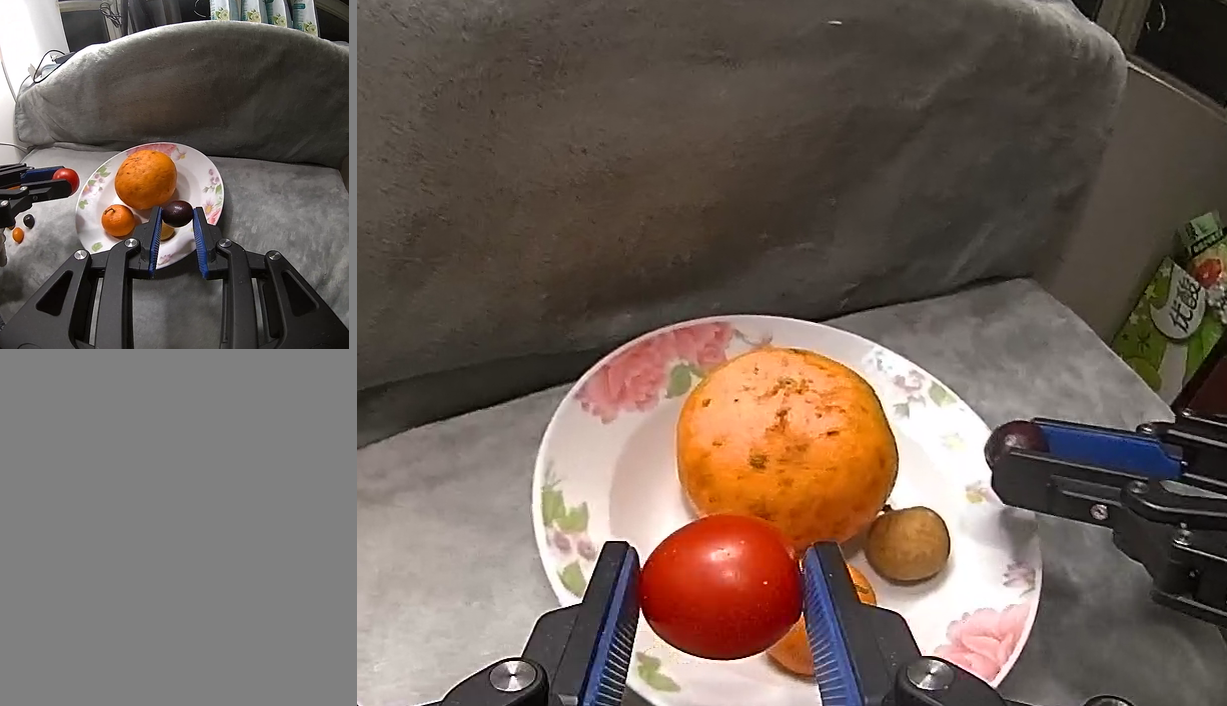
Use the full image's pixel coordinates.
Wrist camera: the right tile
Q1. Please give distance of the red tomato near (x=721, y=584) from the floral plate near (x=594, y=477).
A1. 10.4 cm

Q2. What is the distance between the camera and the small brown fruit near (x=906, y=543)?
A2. 20.1 cm

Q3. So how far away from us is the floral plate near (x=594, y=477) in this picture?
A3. 19.4 cm

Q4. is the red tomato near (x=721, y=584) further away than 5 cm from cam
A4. yep

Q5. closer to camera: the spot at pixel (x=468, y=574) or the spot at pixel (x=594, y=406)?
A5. the spot at pixel (x=468, y=574)

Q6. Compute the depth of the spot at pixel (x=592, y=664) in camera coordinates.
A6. 7.7 cm

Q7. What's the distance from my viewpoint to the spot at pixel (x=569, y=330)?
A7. 23.0 cm

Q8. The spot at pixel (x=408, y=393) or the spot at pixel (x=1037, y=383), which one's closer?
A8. the spot at pixel (x=408, y=393)

